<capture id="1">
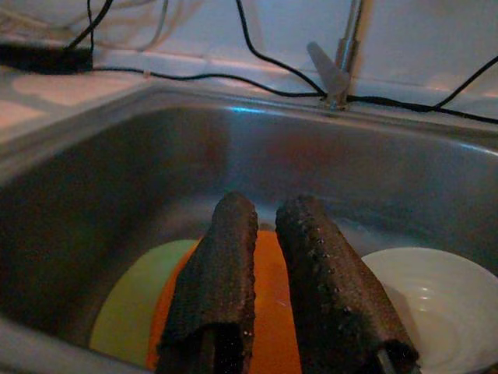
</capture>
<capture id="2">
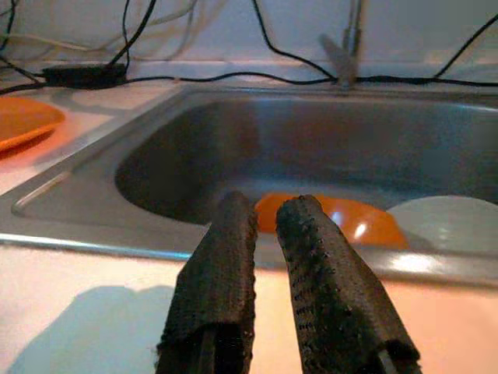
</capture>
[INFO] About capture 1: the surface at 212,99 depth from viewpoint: 17.2in
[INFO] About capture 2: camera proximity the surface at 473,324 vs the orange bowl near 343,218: the surface at 473,324
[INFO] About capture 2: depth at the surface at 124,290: 5.7in
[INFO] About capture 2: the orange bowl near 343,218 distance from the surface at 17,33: 27.3in
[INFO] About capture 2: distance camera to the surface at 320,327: 2.6in
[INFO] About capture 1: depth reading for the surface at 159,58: 20.1in
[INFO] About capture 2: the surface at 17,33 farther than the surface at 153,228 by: 16.6in
